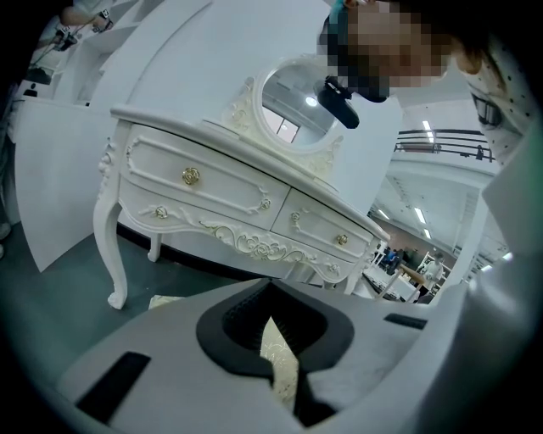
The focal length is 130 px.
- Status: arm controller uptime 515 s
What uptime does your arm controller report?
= My arm controller reports an uptime of 515 s.
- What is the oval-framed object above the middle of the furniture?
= A mirror
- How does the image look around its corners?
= The corners are dark, with the heavy curved distortion of a fisheye lens.
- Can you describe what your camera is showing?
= A wide fisheye view shows a white carved dressing table with drawers and a mirror in a bright indoor space, with my gripper at the bottom and a person with a blurred face at the top right.
- Which one is more distant from the lens: the white carved dressing table at 237,186 or point 356,286?
= point 356,286
